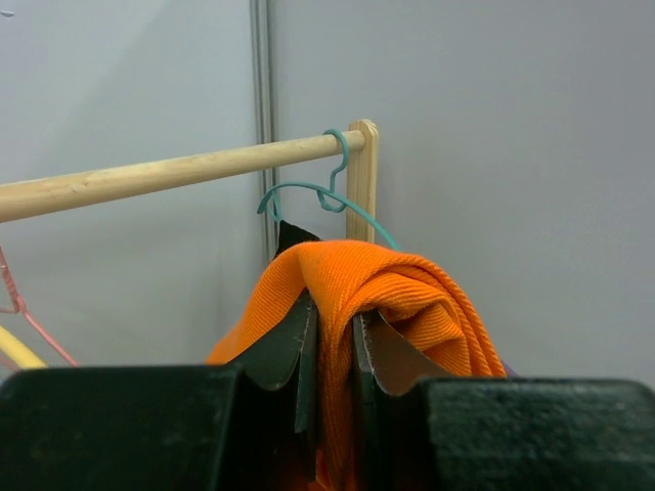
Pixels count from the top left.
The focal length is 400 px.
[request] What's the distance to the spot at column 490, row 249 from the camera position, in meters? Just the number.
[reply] 0.499
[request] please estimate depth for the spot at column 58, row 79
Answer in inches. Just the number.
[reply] 21.0
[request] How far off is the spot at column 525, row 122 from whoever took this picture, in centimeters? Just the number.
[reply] 43.0
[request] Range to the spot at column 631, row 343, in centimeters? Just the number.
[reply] 40.1
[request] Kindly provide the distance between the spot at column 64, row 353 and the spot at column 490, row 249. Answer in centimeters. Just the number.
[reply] 63.4
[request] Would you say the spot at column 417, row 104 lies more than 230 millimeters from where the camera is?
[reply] yep
